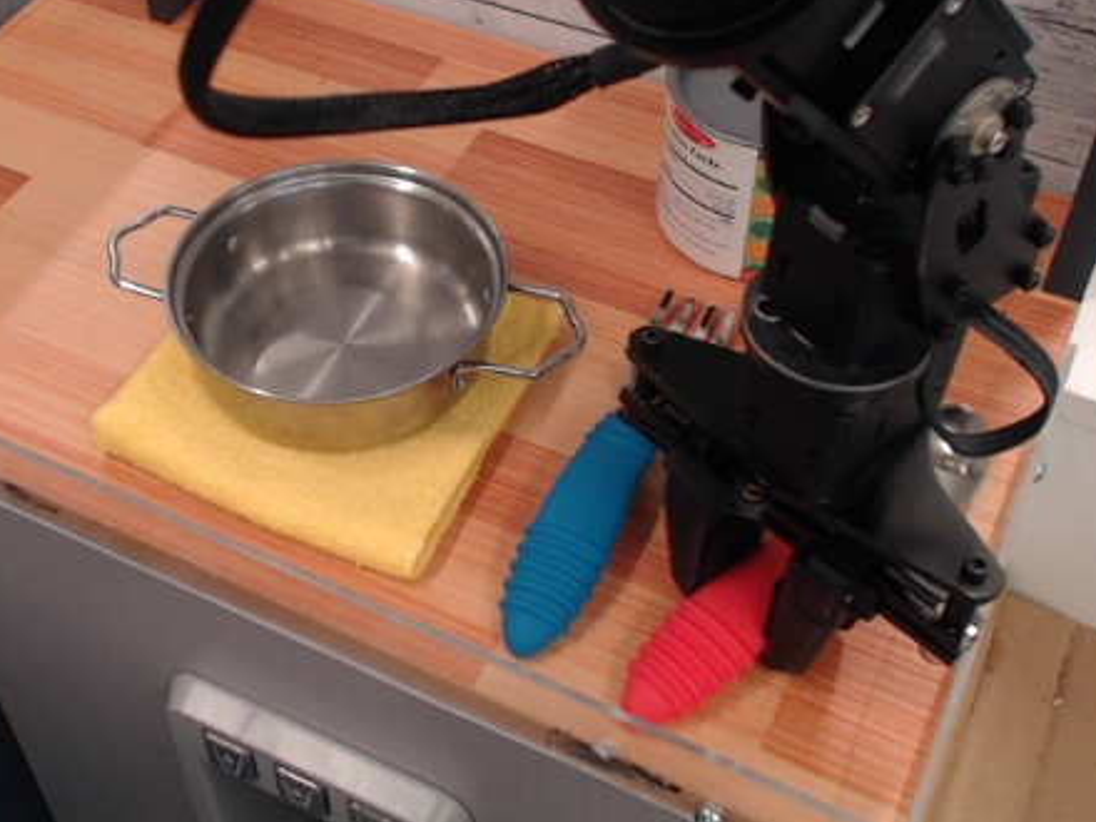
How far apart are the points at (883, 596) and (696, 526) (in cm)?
4.9
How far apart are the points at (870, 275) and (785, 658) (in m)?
0.129
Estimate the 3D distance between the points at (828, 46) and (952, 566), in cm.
14.6
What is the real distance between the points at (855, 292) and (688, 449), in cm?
8.7
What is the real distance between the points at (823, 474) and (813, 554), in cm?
3.0
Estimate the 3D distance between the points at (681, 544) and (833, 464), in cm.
6.7
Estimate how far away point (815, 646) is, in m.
0.362
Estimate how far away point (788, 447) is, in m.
0.336
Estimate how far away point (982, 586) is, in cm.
32.5
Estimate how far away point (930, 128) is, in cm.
25.3
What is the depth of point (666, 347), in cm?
37.4
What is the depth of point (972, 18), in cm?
24.0
